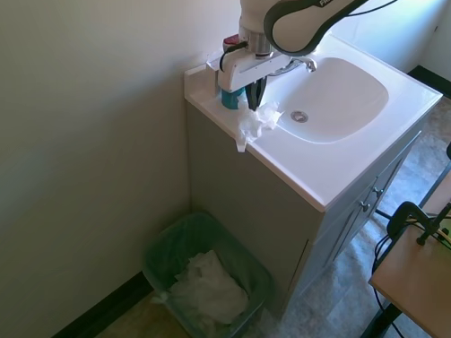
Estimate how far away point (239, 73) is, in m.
0.730
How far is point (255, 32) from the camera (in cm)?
69.6
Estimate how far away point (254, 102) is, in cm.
83.6
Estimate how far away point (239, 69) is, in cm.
72.8
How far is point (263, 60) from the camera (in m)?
0.769
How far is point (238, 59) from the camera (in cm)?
70.6
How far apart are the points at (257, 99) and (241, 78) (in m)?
0.111
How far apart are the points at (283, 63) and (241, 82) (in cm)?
13.0
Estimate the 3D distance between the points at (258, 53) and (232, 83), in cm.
8.2
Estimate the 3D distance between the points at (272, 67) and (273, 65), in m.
0.004
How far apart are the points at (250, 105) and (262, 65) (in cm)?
11.8
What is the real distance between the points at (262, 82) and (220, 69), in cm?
12.6
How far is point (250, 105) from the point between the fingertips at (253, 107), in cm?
1.5
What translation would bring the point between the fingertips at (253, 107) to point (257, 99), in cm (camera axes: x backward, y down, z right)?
2.2, -1.6, 1.2
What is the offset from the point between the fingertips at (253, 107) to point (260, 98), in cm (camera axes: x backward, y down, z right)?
2.0, -2.0, 1.8
